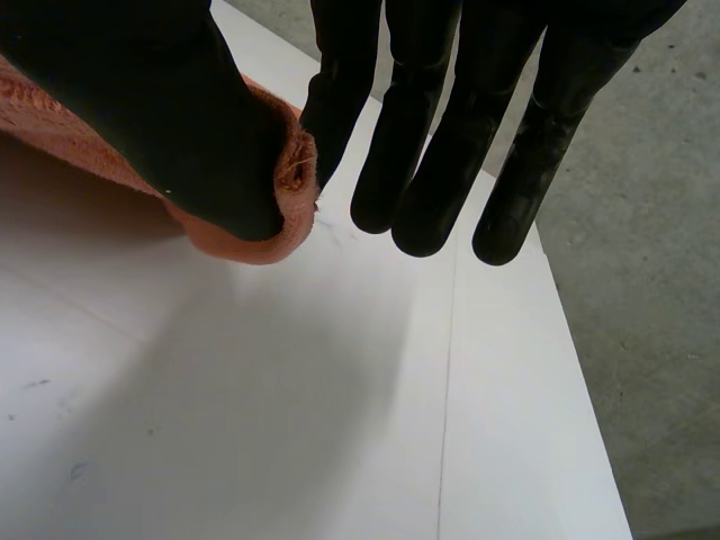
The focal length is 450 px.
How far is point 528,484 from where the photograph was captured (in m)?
0.23

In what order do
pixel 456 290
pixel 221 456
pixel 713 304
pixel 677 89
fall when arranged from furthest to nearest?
pixel 713 304, pixel 677 89, pixel 456 290, pixel 221 456

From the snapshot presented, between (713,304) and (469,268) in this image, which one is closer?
(469,268)

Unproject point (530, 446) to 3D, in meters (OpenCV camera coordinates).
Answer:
(0.102, 0.105, 0.257)

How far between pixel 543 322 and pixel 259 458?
0.945 feet

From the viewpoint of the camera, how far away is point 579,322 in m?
0.77

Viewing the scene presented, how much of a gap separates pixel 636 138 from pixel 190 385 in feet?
2.13

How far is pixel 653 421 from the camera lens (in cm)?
84.8

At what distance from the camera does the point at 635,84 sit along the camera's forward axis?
56.2 centimetres

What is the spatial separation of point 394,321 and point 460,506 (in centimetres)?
10.8

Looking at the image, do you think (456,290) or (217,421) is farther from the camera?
(456,290)

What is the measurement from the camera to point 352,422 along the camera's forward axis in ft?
0.67

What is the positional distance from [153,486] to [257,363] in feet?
0.22

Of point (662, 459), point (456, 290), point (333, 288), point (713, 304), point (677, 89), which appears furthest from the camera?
point (662, 459)

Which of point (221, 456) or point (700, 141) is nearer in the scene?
point (221, 456)

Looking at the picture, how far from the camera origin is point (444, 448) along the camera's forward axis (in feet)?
0.73

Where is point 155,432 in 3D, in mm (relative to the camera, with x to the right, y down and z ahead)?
(-72, 60, 158)

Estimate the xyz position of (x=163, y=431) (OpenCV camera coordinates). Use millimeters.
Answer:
(-70, 60, 160)

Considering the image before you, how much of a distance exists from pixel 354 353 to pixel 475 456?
0.268 ft

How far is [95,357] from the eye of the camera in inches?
6.55

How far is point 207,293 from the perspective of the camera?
0.708ft

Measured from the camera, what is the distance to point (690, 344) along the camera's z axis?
29.13 inches

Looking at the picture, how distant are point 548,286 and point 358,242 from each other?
0.23 meters
